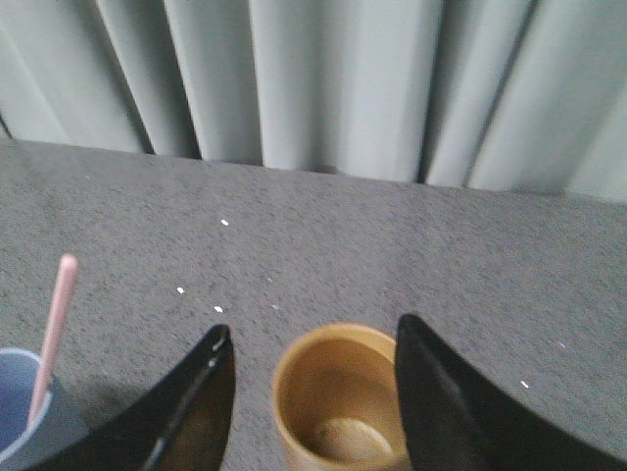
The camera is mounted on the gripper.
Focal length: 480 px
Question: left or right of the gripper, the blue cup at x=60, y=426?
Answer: Left.

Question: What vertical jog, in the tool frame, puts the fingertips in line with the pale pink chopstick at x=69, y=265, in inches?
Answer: 0.9 inches down.

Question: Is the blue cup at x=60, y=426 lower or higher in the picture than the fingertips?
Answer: Lower.

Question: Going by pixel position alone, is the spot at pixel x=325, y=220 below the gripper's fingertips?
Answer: No.

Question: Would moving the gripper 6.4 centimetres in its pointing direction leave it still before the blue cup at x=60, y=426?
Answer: Yes.

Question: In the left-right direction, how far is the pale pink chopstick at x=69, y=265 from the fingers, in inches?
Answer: 4.4 inches to the left.

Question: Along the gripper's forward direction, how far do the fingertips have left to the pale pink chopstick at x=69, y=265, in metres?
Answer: 0.097 metres.

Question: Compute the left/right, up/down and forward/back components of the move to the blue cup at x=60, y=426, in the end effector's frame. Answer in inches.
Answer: 5.9 inches to the left; 5.5 inches down; 4.9 inches forward.

